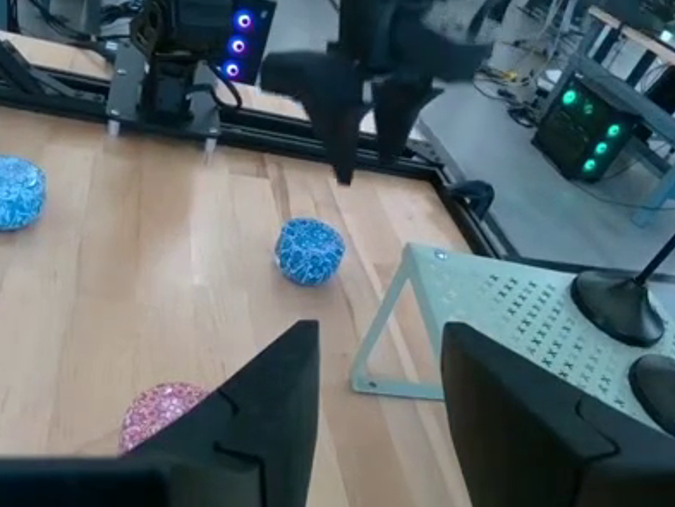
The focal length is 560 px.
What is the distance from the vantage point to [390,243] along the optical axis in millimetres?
627

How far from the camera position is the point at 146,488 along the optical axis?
34 millimetres

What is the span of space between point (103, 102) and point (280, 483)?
63.2cm

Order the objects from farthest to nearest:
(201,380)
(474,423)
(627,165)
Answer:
1. (627,165)
2. (201,380)
3. (474,423)

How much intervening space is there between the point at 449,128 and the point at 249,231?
3.038 metres

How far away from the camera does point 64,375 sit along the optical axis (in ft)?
1.216

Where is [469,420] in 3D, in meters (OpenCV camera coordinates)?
(0.021, 0.027, 0.090)

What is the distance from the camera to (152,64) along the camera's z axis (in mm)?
605

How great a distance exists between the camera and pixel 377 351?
19.24 inches

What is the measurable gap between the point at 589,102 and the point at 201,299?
11.291 ft

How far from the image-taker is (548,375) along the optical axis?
8.1cm

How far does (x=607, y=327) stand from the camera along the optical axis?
1.226 ft

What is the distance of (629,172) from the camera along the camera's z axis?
12.399ft

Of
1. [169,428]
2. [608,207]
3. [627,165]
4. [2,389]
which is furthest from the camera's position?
[627,165]

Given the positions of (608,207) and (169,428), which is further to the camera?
(608,207)

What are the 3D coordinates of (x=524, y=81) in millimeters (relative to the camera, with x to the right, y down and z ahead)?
(1489, -1368, 4427)

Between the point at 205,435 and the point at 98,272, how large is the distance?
0.427 metres

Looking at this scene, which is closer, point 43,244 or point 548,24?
point 43,244

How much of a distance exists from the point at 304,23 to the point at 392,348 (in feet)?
12.493

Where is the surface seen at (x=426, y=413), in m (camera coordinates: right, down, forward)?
(0.072, 0.129, 0.451)

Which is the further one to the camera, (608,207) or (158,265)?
(608,207)

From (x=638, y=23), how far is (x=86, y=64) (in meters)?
3.693

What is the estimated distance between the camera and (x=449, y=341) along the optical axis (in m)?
0.101
